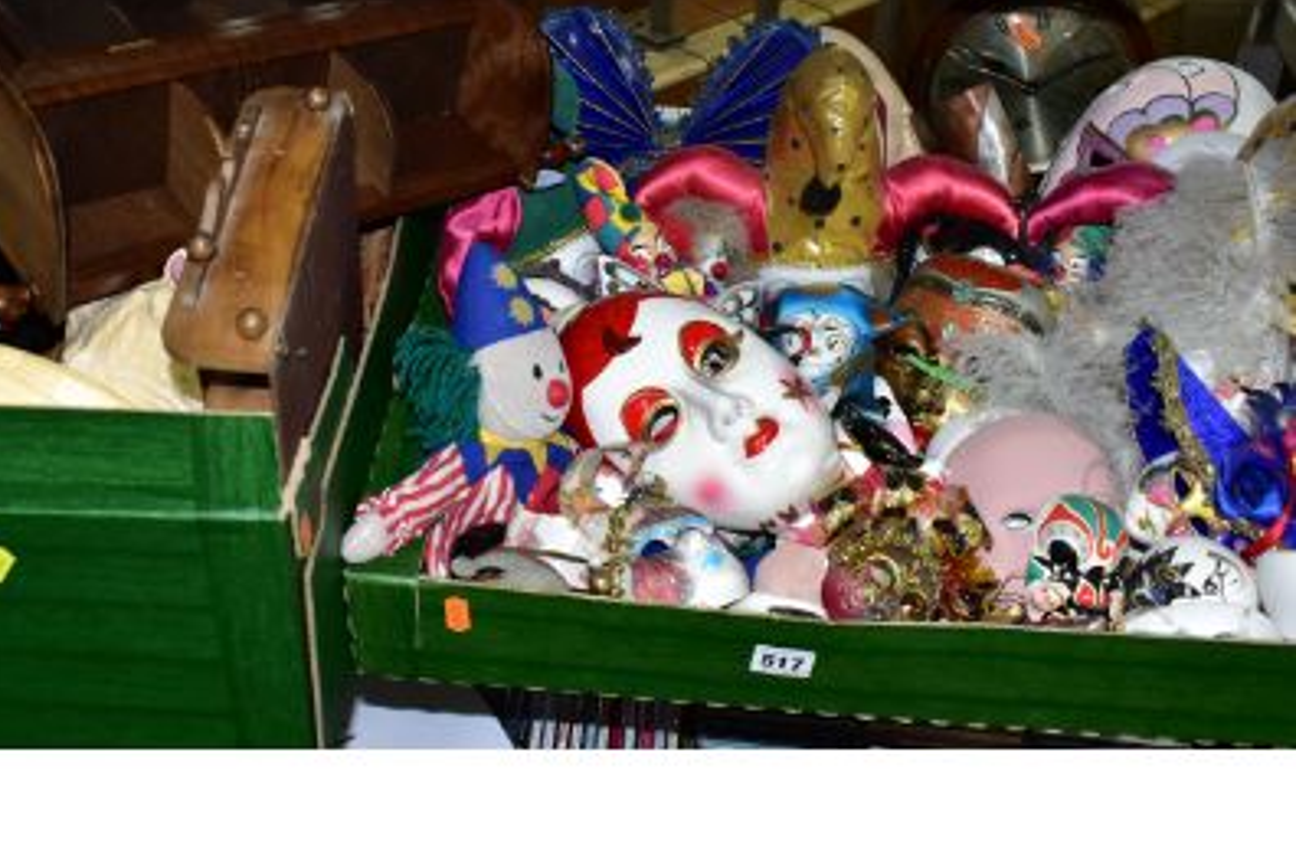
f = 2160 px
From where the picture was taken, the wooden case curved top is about 1.43 m away.
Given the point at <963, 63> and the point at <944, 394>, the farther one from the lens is the point at <963, 63>.
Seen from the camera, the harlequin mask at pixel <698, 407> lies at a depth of 1.51 m.
